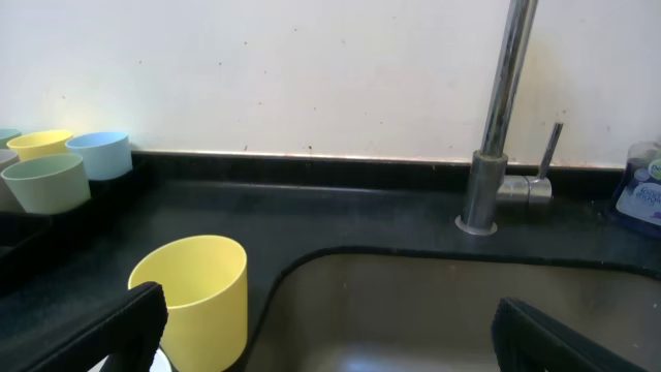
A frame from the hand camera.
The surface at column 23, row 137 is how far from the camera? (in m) The surface at column 23, row 137 sits about 0.489 m away.
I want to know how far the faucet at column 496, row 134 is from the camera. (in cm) That's 35.8 cm.
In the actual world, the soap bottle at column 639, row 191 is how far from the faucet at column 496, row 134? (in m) They're about 0.192 m apart.
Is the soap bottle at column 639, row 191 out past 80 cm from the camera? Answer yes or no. no
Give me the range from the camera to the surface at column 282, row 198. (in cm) 48.4 cm.
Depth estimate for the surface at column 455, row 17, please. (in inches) I'd estimate 15.8 in.
